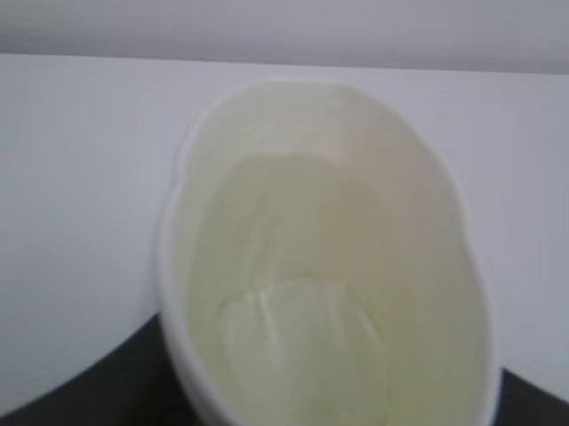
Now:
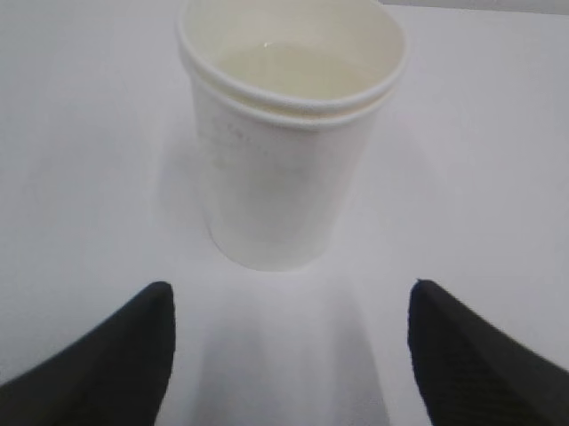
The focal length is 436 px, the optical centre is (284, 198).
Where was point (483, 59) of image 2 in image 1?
[493, 137]
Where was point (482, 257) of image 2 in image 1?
out of view
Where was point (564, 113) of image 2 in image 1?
out of view
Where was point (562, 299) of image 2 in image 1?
out of view
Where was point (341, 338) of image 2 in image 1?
out of view
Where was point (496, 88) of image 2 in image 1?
[514, 174]
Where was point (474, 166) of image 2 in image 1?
[509, 289]
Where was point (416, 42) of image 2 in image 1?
[417, 116]
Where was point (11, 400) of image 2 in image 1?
on the gripper
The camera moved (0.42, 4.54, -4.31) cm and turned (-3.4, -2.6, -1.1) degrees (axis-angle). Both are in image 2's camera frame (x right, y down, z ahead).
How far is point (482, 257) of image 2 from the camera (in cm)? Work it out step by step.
Match in image 1: out of view, so can't triangulate
Estimated depth ≈ 18.2 cm
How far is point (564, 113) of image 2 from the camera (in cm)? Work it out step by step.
Match in image 1: out of view, so can't triangulate
Estimated depth ≈ 26.9 cm
